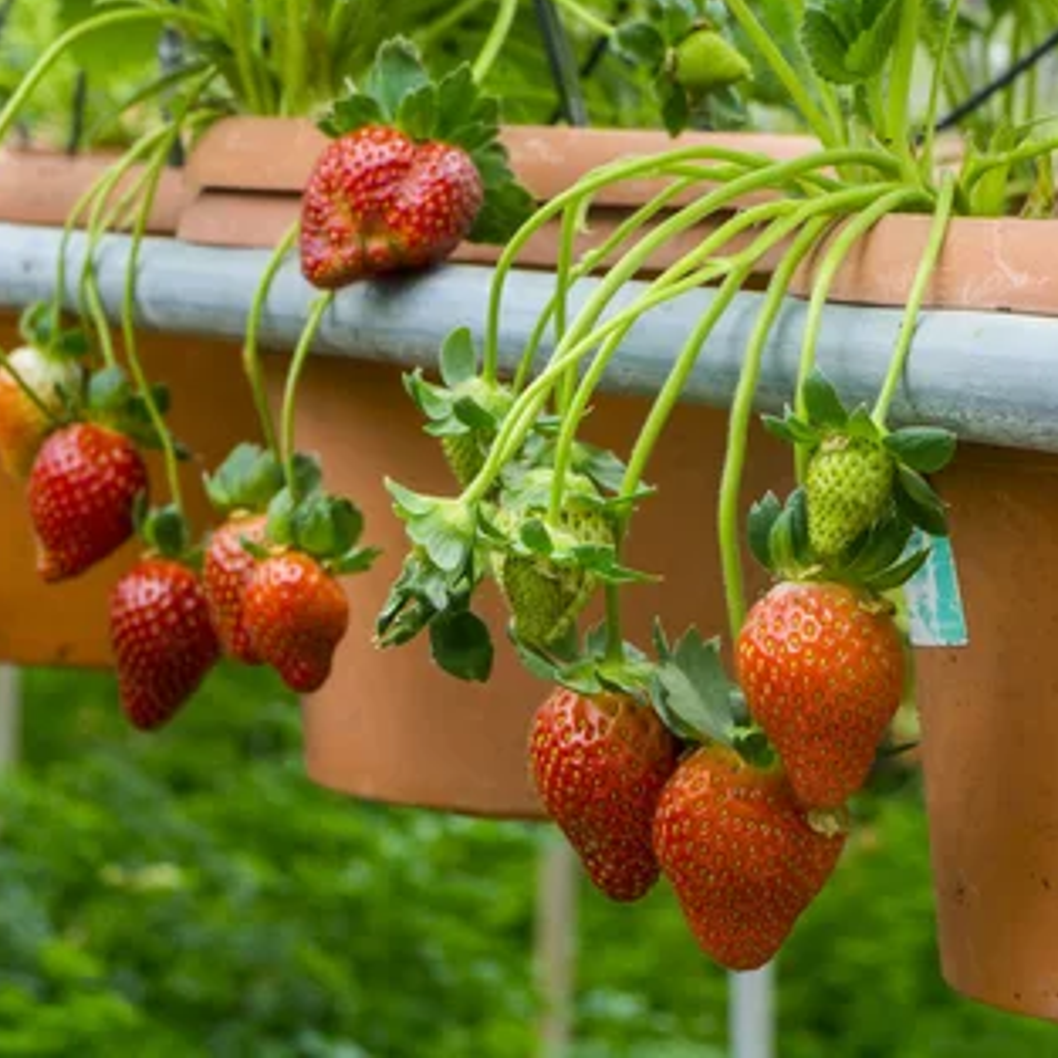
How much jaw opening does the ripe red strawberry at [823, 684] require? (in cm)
3 centimetres
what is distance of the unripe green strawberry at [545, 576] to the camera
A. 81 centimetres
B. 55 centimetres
A.
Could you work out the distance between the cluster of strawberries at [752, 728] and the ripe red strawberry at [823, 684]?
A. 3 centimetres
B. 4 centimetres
A.
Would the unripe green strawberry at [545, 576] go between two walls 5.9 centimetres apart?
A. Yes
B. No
A.
